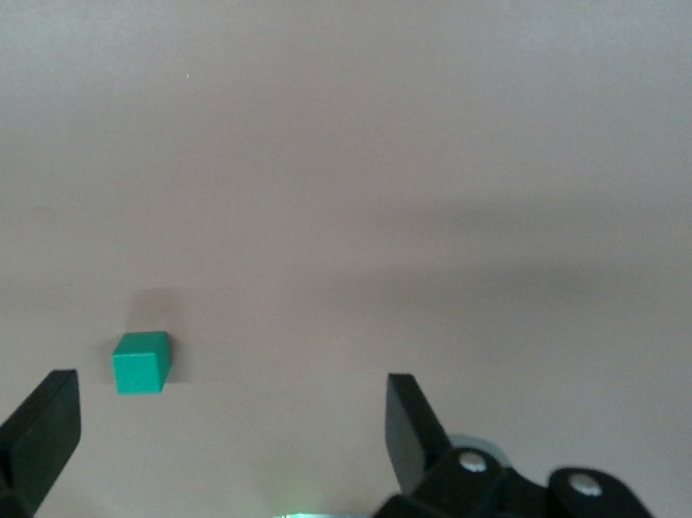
Q: Could you work out how far sideways the hand must move to line up with the cube at (142, 356) (millimeters)? A rough figure will do.
A: left: 122 mm
Q: Robot, how far forward along the gripper's pointing direction is the cube at (142, 356) from your fingertips (millimeters)? A rough figure will do.
A: 363 mm
